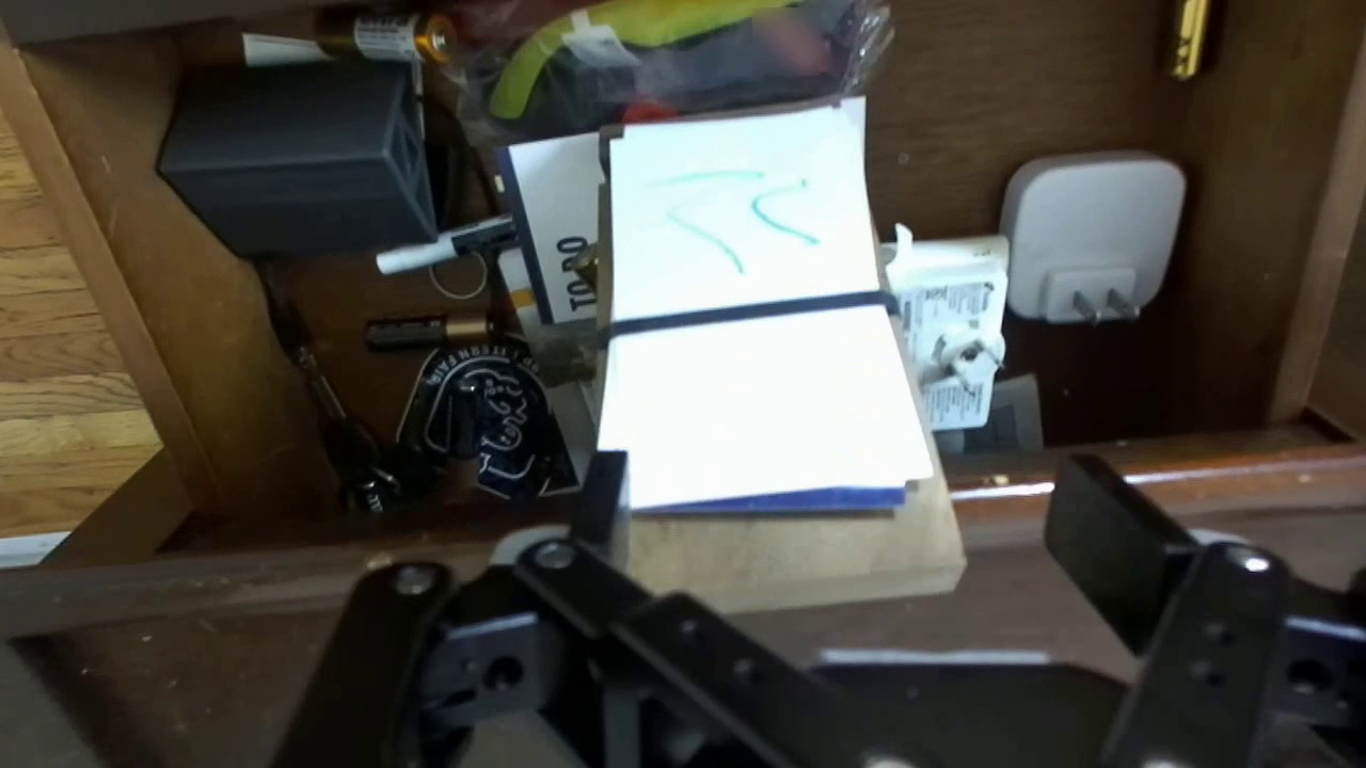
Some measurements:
Tell me the width of the white plug adapter seen at [1093, 204] in the real world. Answer in mm.
60 mm
Find the distance between the white plug adapter seen at [1093, 204] and the camera. Answer in mm.
275 mm
Estimate the real-world distance between the drawer seen at [1021, 81] and the white plug adapter seen at [1093, 204]. Answer in mm.
50 mm
